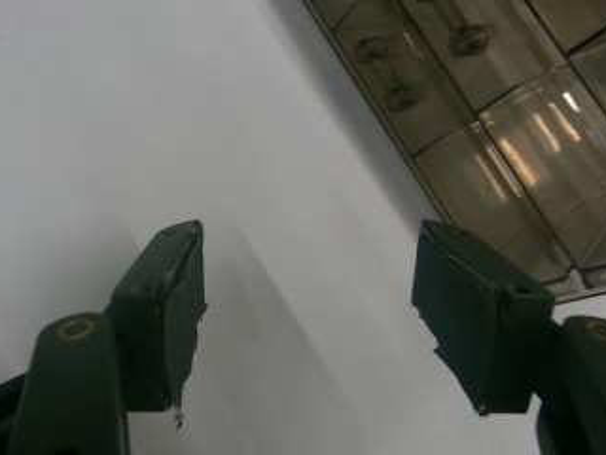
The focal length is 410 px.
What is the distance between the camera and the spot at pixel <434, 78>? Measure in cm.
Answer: 17.3 cm
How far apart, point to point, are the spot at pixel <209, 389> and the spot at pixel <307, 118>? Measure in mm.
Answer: 114 mm
